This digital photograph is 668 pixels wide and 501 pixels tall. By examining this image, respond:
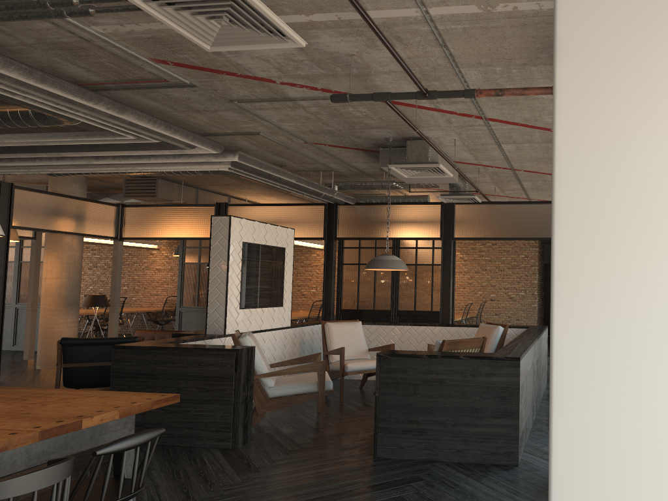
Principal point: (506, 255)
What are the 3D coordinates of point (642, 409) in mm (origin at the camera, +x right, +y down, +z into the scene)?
(202, 227, 802)

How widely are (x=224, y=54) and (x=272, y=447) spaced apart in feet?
10.4

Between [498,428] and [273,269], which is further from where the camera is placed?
[273,269]

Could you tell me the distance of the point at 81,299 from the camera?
1484 cm

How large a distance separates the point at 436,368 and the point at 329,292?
5151 millimetres

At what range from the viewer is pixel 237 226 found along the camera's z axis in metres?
6.01

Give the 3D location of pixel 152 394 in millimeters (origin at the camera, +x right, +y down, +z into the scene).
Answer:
(-1821, 715, 2803)

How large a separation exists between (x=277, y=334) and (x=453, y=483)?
3.99 meters

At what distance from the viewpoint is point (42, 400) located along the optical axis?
2629 millimetres

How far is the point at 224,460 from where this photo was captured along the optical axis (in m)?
4.19

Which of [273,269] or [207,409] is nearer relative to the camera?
[207,409]

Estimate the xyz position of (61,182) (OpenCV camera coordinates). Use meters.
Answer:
(-7.12, -1.17, 8.68)

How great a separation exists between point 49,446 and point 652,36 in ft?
8.80

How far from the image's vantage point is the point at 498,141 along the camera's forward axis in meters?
6.46

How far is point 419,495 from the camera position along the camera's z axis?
355cm

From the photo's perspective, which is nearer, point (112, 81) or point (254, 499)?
point (254, 499)

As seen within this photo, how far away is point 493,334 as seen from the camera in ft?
22.3

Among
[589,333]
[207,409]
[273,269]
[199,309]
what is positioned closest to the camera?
[589,333]

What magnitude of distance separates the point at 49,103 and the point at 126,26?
109 cm

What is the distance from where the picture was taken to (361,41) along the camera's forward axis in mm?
3863

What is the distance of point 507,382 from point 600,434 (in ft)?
11.4

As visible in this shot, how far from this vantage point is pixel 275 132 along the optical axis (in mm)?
6200

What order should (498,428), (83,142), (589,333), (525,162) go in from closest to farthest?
(589,333) → (498,428) → (83,142) → (525,162)
